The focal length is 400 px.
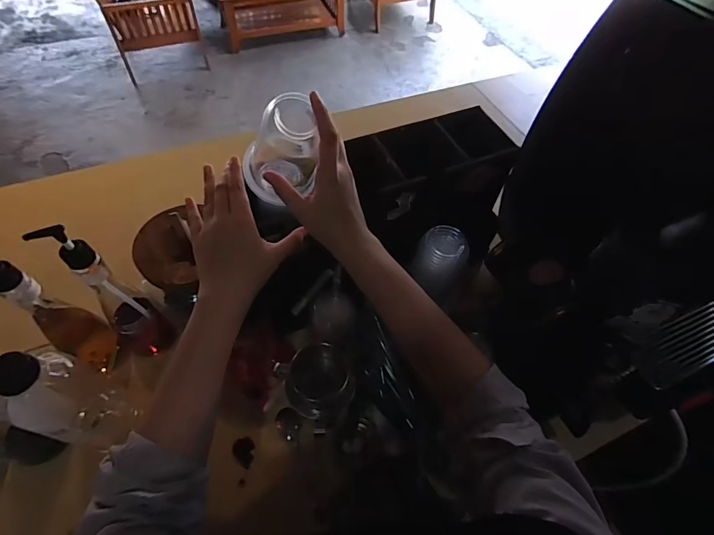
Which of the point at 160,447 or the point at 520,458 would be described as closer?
the point at 520,458

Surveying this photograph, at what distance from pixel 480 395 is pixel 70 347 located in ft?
1.721

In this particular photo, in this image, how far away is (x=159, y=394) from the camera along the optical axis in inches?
15.20

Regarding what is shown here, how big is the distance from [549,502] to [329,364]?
0.300 metres

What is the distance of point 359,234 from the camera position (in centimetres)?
42.6

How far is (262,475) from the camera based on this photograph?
0.561m

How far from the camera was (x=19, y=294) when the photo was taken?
452 mm

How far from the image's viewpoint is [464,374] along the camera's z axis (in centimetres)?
39.8

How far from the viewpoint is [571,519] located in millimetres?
293

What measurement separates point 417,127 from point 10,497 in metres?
0.752

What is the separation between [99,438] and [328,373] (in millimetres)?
337

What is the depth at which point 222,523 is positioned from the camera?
0.529 meters

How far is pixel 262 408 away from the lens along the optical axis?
588 millimetres

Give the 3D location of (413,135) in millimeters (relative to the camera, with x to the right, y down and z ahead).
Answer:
(83, -195, 591)

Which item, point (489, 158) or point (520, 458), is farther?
point (489, 158)

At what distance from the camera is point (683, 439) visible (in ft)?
2.040

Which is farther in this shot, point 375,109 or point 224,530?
point 375,109

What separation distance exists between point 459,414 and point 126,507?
1.052 feet

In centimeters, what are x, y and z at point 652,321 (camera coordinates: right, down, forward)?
(27.3, 4.9, 36.9)

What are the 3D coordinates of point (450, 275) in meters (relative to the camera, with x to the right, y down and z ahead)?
(0.121, 0.011, 0.521)

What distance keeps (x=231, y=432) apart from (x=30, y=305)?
298 mm

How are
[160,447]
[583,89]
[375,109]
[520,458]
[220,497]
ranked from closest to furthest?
1. [520,458]
2. [160,447]
3. [583,89]
4. [220,497]
5. [375,109]

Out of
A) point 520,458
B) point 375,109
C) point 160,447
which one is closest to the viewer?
point 520,458
